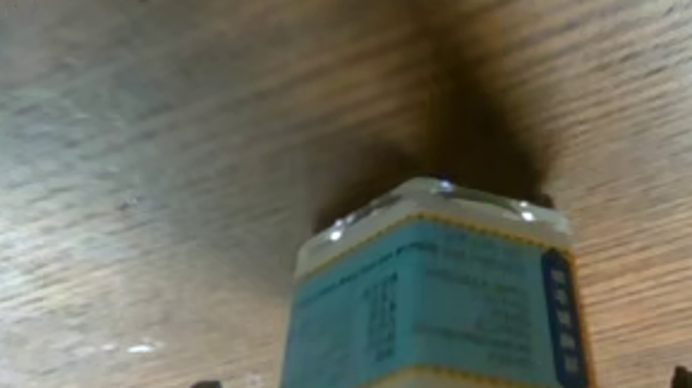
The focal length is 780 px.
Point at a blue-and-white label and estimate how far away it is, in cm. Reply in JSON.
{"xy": [444, 298], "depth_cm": 8.9}
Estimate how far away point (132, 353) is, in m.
0.14
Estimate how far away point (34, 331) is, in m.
0.13
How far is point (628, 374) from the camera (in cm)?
14.1
